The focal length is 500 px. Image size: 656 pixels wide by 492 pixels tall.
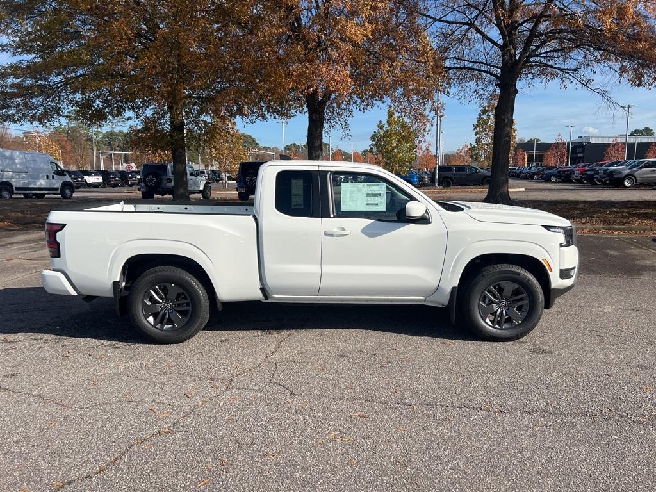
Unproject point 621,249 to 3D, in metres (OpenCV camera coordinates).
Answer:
(6.14, 0.07, 10.43)

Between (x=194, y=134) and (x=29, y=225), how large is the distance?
7028 mm

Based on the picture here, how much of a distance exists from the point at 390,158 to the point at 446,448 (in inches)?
1895

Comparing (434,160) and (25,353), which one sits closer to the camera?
(25,353)

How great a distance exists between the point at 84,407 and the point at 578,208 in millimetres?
16738

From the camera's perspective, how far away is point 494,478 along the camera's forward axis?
2834 mm

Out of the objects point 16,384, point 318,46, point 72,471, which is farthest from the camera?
point 318,46

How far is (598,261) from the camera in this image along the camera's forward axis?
9312 mm

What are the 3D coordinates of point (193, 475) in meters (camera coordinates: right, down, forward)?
(-0.77, 1.32, 2.87)

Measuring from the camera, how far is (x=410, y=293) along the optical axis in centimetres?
504

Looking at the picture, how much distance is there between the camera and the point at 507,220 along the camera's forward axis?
5.02 m

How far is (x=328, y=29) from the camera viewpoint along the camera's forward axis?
1188 cm

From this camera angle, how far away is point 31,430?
3357 mm

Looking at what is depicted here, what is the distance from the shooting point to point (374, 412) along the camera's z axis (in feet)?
11.8

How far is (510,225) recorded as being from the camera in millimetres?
4949

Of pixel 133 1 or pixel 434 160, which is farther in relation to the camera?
pixel 434 160

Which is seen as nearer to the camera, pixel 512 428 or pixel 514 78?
pixel 512 428

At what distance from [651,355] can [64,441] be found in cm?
496

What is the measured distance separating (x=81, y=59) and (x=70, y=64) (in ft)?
2.01

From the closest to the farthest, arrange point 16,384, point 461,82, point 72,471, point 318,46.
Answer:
point 72,471
point 16,384
point 318,46
point 461,82

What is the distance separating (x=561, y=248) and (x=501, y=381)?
1688 mm

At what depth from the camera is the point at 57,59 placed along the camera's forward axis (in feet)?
45.3

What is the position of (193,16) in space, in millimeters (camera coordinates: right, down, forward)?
(-3359, -5721, 12430)
